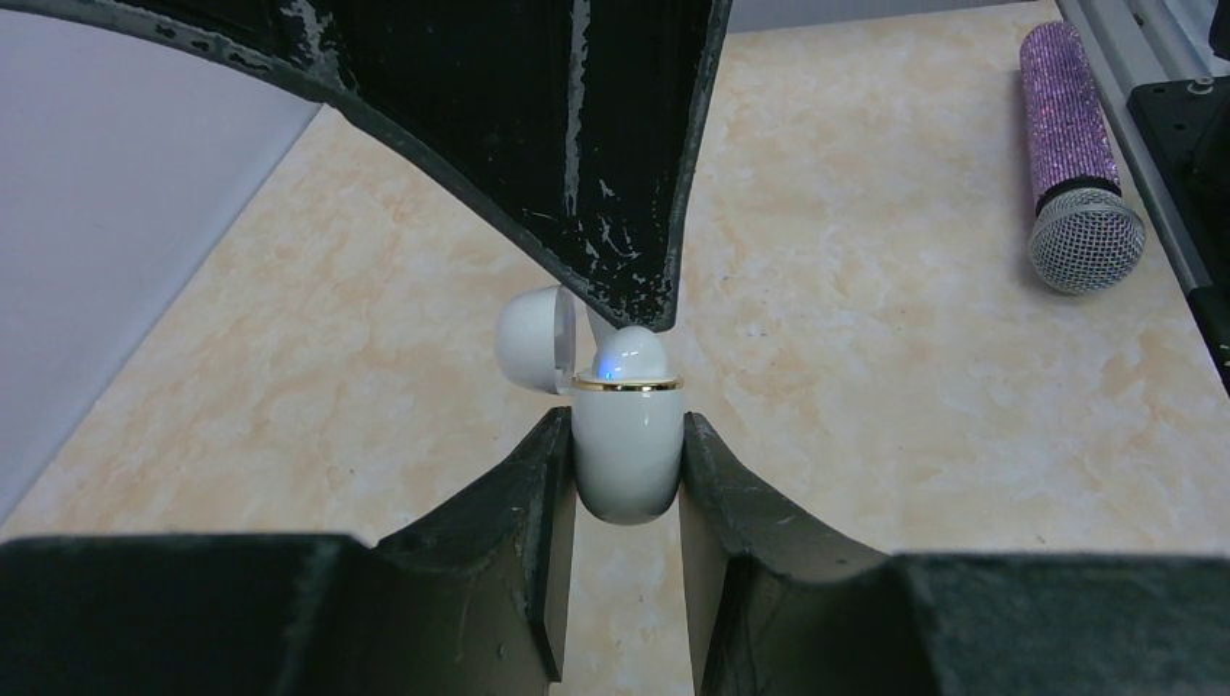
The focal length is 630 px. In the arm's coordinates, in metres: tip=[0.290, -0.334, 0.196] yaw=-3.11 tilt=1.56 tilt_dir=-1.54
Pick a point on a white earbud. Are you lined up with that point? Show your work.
White earbud: pixel (625, 392)
Where the gripper would land if lowered straight down: (625, 429)
Offset right in the image ≈ 0.009 m
Offset up in the image ≈ -0.012 m (measured in the arm's xy plane; from this camera angle, the point appears above the landing spot)
Image right, in the arm's axes = (cos(yaw), sin(yaw)) = (cos(-3.11), sin(-3.11)) = (-1.000, -0.032)
Image up, in the arm's axes = (-sin(yaw), cos(yaw)) = (0.032, -1.000)
Move = offset right × image right + offset up × image up = 0.009 × (-1.000, -0.032) + (-0.012) × (0.032, -1.000) = (-0.009, 0.012) m
Target = tip + move = (0.290, -0.334) + (-0.009, 0.012) = (0.281, -0.322) m
Length of the move = √((-0.009)² + 0.012²) = 0.015 m
Lined up (within 0.02 m)? 0.015 < 0.02, so yes
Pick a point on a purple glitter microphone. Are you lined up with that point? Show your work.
Purple glitter microphone: pixel (1087, 239)
Where the gripper would land if lowered straight down: (625, 429)
Offset right in the image ≈ 0.210 m
Offset up in the image ≈ 0.167 m
Image right, in the arm's axes = (cos(yaw), sin(yaw)) = (cos(-3.11), sin(-3.11)) = (-1.000, -0.032)
Image up, in the arm's axes = (-sin(yaw), cos(yaw)) = (0.032, -1.000)
Move = offset right × image right + offset up × image up = 0.210 × (-1.000, -0.032) + 0.167 × (0.032, -1.000) = (-0.205, -0.174) m
Target = tip + move = (0.290, -0.334) + (-0.205, -0.174) = (0.085, -0.508) m
Length of the move = √((-0.205)² + (-0.174)²) = 0.269 m
Lined up (within 0.02 m)? 0.269 ≥ 0.02, so no
